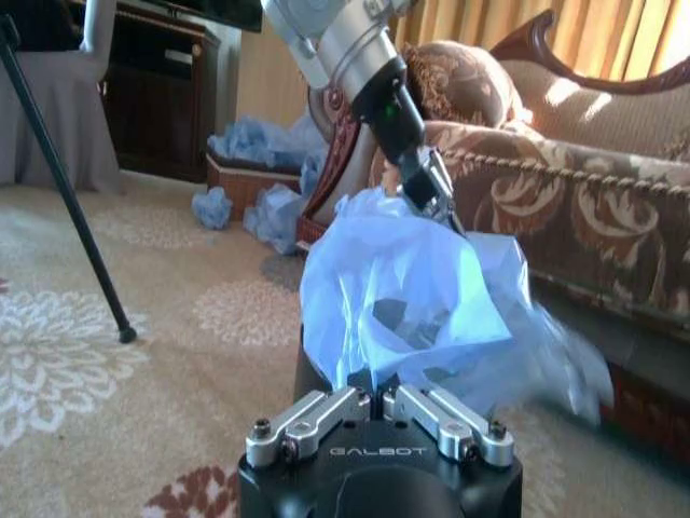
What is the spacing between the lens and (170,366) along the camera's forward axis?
2.359ft

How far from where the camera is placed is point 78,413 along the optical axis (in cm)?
57.0

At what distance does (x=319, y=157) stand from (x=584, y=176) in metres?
1.27

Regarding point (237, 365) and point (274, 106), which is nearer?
point (237, 365)

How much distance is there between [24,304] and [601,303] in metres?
1.21

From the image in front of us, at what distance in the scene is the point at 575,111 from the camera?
139.2 cm

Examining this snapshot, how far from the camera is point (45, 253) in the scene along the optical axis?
1.00 meters

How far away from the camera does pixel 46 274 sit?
2.960ft

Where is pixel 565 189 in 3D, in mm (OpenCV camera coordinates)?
(423, -112, 678)

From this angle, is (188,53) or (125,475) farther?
(188,53)

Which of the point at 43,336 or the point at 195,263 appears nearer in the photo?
the point at 43,336

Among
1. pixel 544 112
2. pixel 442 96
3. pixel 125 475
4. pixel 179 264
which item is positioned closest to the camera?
pixel 125 475

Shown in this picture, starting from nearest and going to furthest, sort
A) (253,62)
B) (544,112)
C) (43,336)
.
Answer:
(43,336) → (544,112) → (253,62)

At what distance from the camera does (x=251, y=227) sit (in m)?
1.50

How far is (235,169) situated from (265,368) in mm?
962

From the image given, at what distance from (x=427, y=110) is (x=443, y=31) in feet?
5.82

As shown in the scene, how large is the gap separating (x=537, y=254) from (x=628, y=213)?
154 mm

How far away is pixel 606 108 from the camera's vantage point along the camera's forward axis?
1.35 meters

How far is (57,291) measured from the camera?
850mm

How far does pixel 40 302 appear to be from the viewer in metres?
0.80

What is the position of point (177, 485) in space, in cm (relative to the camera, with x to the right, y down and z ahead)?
(-25.1, 24.0, 51.0)

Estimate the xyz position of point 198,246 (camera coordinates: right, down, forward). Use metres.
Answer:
(-0.544, -0.053, 1.273)

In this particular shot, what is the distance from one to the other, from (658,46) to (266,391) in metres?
2.23
